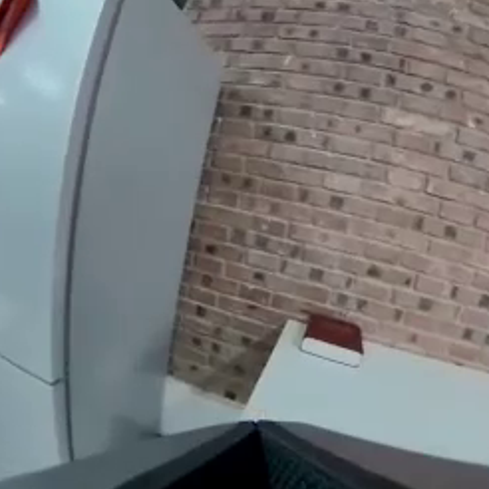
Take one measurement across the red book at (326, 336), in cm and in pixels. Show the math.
Actual size ≈ 16.1 cm
Edge pixels: (304, 330), (361, 347)
Apparent size = √((361 − 304)² + (347 − 330)²) = 59 px
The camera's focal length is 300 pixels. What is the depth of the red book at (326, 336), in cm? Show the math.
Distance from the camera = focal length × actual size / apparent size = 300 × 16.1 / 59 = 81.9 cm
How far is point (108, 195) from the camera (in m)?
0.55
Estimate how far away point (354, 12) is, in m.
0.77
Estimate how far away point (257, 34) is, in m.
0.85
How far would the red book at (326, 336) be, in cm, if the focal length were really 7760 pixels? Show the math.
Distance from the camera = focal length × actual size / apparent size = 7760 × 16.1 / 59 = 2117.6 cm
